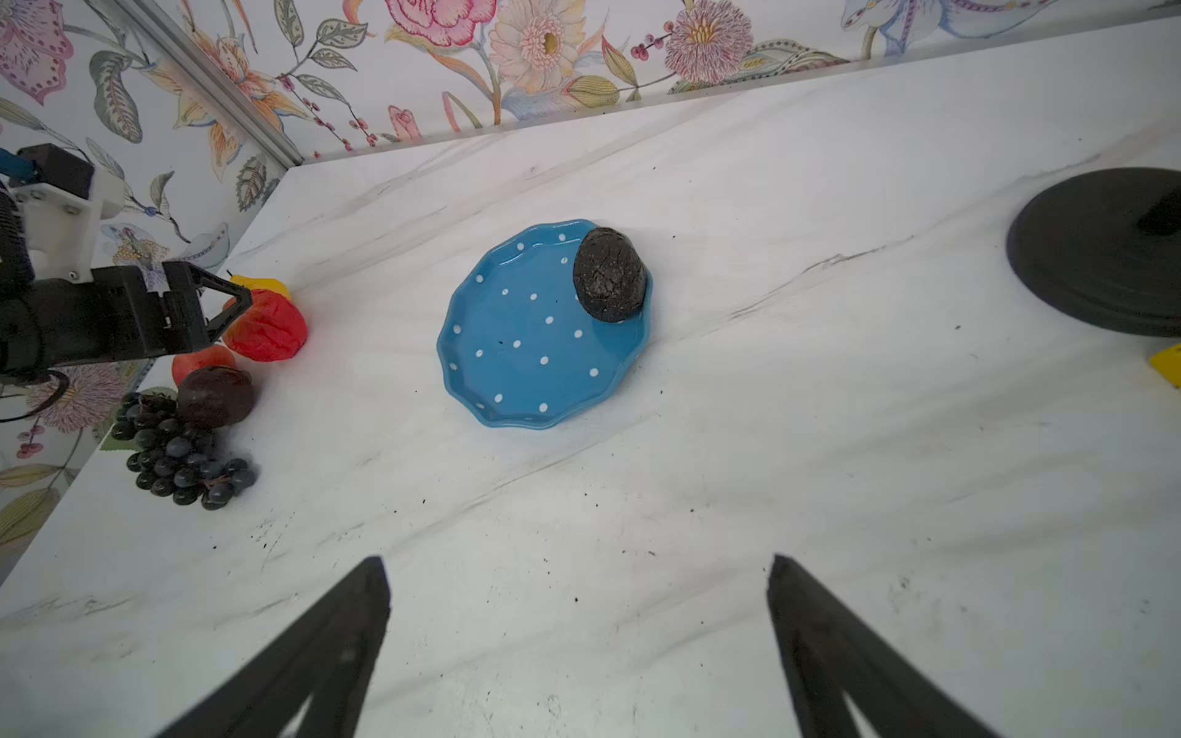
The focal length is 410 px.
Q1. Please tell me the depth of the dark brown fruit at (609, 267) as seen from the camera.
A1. 30.3 centimeters.

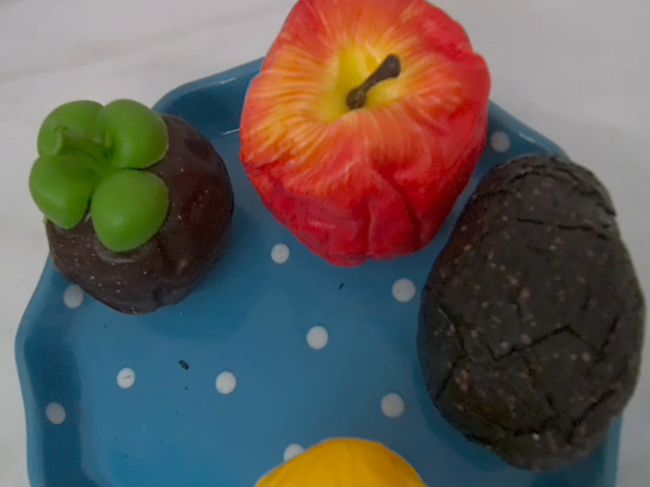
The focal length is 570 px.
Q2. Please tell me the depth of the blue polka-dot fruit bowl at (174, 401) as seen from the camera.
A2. 20.0 centimeters.

